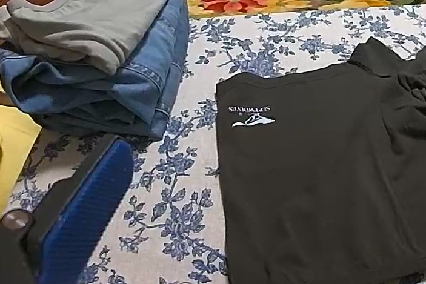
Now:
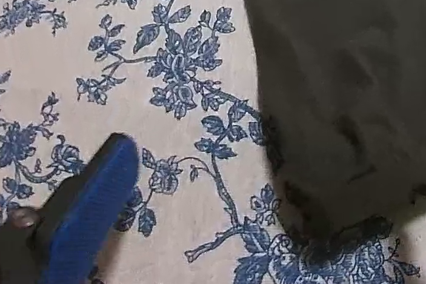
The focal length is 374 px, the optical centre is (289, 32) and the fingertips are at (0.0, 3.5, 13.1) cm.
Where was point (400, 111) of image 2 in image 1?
[311, 251]
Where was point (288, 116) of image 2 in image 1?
[237, 260]
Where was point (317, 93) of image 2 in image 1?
[258, 244]
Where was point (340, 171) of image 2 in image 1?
out of view
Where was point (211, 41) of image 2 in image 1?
[198, 213]
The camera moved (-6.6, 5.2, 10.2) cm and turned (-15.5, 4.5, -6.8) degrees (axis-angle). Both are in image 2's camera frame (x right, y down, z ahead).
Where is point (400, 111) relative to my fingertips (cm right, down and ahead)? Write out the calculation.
Match in image 1: (311, 251)
Lens distortion: large, but it has little effect on this depth
Without the rotation = (311, 251) rotated by (15.5, -4.5, 6.8) degrees = (263, 131)
Disparity in x = 263 - 400 = -137 px
Pixels from centre = 263 - 289 = -26 px
Depth = (focal length * move right - pixels from centre * move ahead) / disparity = (374 * (-6.6) - (-26) * 10.2) / (-137) = (-2468.4 - (-265.2)) / (-137) = -2203.2 / (-137) = 16.1 cm
Right of the camera ≈ 5.0 cm
Down from the camera ≈ 3.6 cm
From the fingertips = (right, down, depth) - fingertips = (5.0, 3.6, 16.1) - (0.0, 3.5, 13.1) = (5.0, 0.1, 3.0) cm
Between the fingers? no
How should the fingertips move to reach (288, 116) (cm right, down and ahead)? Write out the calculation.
Match in image 1: (237, 260)
Lens distortion: too large to triangulate
Depth by eye ≈ 13.8 cm
Right of the camera = (x - centre x) * depth / focal length = (288 - 289) * 13.8 / 374 = 0.0 cm
Down from the camera = (y - centre y) * depth / focal length = (116 - 32) * 13.8 / 374 = 3.1 cm
From the fingertips = (right, down, depth) - fingertips = (0.0, 3.1, 13.8) - (0.0, 3.5, 13.1) = (0.0, -0.4, 0.7) cm
Between the fingers? maybe
